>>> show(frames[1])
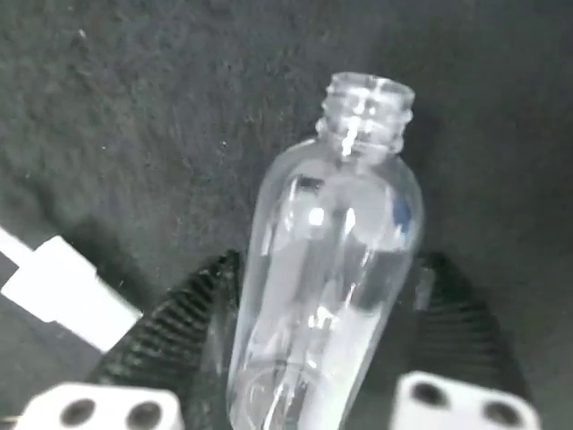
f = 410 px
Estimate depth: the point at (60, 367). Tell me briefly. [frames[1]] The point at (60, 367) is at a depth of 17.6 centimetres.
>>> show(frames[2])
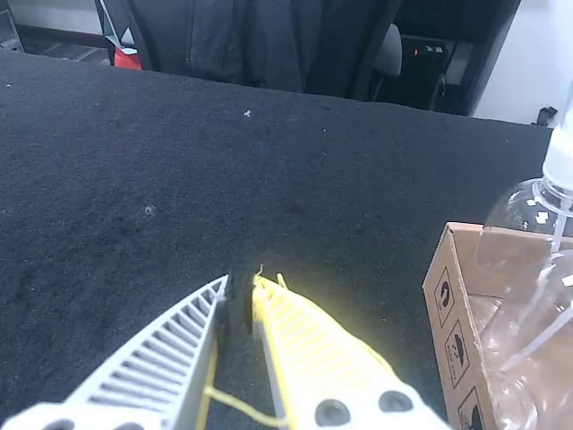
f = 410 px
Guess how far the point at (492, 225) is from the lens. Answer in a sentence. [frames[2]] The camera is separated from the point at (492, 225) by 19.5 centimetres.
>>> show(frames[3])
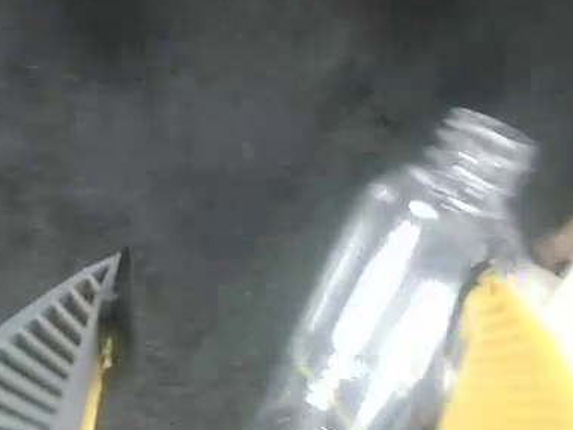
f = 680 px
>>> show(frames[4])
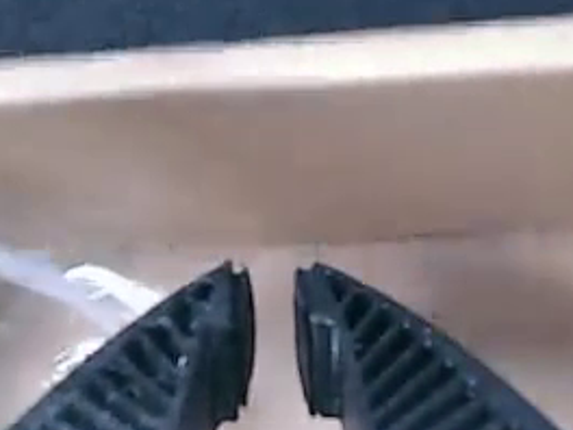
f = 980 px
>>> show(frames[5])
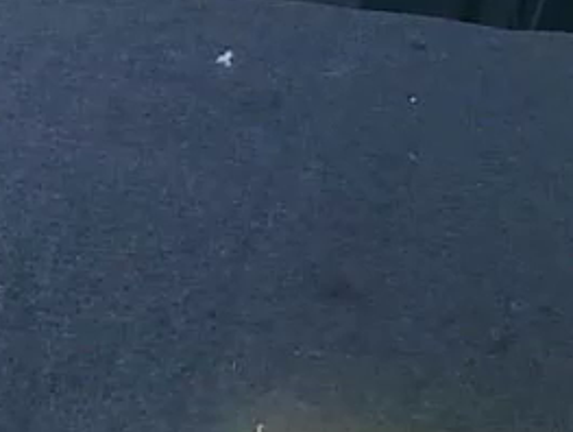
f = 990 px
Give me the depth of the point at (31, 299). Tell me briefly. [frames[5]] The point at (31, 299) is at a depth of 26.9 centimetres.
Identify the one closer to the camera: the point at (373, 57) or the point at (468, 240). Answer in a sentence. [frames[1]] Of the two, the point at (373, 57) and the point at (468, 240), the one nearest the camera is the point at (373, 57).
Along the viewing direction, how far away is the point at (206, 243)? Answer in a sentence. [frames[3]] The point at (206, 243) appears at a camera distance of 18.1 centimetres.
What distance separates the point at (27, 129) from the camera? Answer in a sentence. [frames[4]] Looking through the camera, the point at (27, 129) is about 13.1 centimetres away.
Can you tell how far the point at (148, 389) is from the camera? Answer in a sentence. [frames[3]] The range from the camera to the point at (148, 389) is 20.2 centimetres.
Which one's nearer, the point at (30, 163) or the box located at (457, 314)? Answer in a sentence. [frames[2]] In the depth comparison of the point at (30, 163) and the box located at (457, 314), the closer one is the box located at (457, 314).
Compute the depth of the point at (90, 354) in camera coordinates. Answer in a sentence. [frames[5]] From the lens, the point at (90, 354) is about 25.5 centimetres away.
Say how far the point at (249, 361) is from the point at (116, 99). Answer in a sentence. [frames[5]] The point at (249, 361) and the point at (116, 99) are 12.5 centimetres apart.
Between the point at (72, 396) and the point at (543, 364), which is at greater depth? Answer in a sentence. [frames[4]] Seen from the camera, of the point at (72, 396) and the point at (543, 364) the further one is the point at (543, 364).
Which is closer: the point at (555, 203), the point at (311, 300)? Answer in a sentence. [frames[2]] Comparing the point at (555, 203) with the point at (311, 300), the nearer to the camera is the point at (555, 203).
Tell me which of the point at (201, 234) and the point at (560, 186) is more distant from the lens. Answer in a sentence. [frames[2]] For the point at (201, 234) versus the point at (560, 186), the deeper object is the point at (201, 234).
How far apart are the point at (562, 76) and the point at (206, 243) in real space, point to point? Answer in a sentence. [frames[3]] The point at (562, 76) and the point at (206, 243) sit about 10.1 centimetres from each other.
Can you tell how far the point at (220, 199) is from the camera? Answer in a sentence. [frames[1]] The distance from the camera to the point at (220, 199) is 13.0 centimetres.
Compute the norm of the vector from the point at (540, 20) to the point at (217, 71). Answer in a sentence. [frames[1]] The direct distance between the point at (540, 20) and the point at (217, 71) works out to 8.1 centimetres.
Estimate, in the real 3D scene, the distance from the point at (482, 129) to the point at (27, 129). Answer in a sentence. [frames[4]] The point at (482, 129) and the point at (27, 129) sit about 5.9 centimetres from each other.
